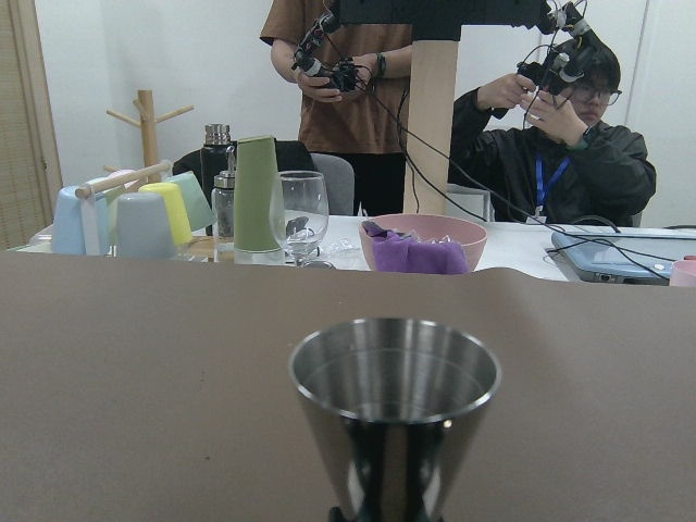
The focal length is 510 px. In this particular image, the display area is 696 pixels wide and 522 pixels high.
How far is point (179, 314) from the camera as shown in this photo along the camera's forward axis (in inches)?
17.79

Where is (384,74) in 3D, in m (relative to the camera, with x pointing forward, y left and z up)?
(1.406, -0.100, 0.527)

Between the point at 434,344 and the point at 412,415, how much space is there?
0.019 m

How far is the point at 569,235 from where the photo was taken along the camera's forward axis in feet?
3.280

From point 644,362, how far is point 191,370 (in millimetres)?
340

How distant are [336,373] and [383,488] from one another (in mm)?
29

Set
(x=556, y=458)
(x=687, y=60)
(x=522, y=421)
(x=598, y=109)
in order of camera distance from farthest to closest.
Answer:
(x=687, y=60), (x=598, y=109), (x=522, y=421), (x=556, y=458)

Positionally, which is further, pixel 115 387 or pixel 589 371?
pixel 589 371

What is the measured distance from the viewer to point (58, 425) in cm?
30.2

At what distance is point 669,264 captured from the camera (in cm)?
84.2

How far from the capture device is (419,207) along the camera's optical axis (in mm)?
1138

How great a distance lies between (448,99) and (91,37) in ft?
6.527

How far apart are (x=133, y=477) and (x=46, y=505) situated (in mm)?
40

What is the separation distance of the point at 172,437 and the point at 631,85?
2.532m

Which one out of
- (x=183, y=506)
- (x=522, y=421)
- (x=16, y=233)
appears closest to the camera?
(x=183, y=506)

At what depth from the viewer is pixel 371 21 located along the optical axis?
40.98 inches

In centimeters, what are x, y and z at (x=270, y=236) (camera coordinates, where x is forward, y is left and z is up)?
(68.3, 10.6, 3.7)

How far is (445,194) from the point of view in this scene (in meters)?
1.127

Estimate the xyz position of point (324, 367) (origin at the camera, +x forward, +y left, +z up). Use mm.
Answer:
(125, 6, -26)

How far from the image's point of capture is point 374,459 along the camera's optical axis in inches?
4.39

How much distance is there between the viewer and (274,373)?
14.27 inches

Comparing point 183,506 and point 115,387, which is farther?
point 115,387

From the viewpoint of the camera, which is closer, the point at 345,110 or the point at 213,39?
the point at 345,110
